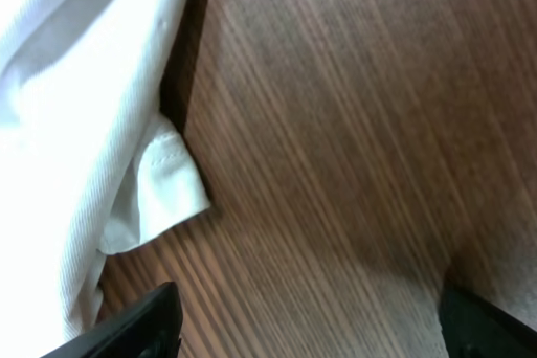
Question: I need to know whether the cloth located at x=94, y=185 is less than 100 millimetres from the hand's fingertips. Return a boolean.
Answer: true

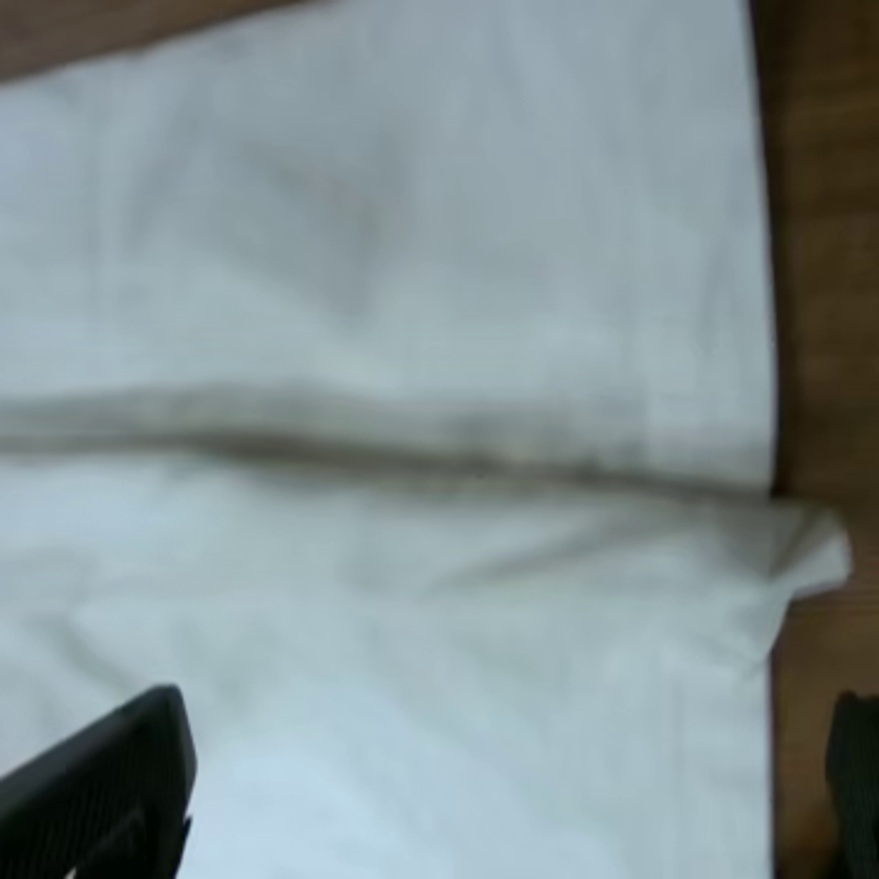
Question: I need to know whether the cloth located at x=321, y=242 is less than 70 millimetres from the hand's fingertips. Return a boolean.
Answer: false

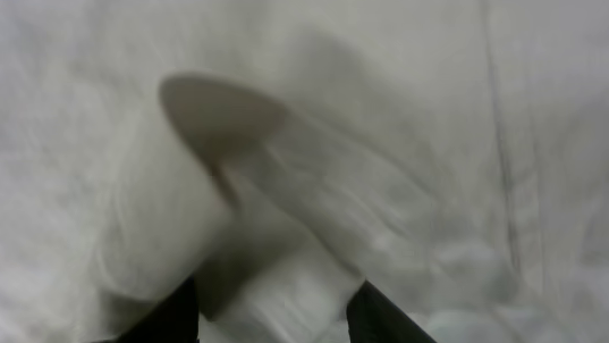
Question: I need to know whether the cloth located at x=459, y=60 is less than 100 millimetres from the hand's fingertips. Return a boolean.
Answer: true

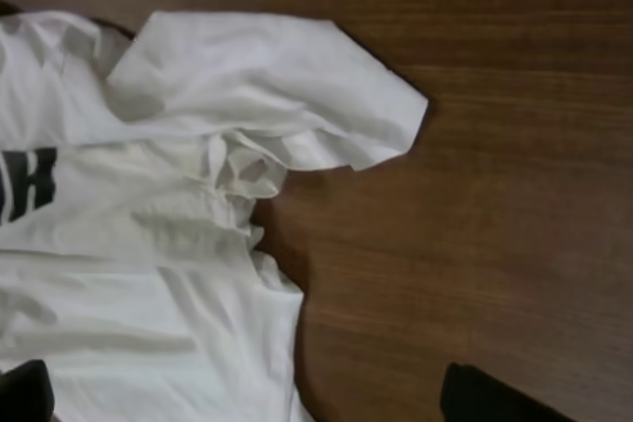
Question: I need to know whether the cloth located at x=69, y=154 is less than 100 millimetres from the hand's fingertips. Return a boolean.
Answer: false

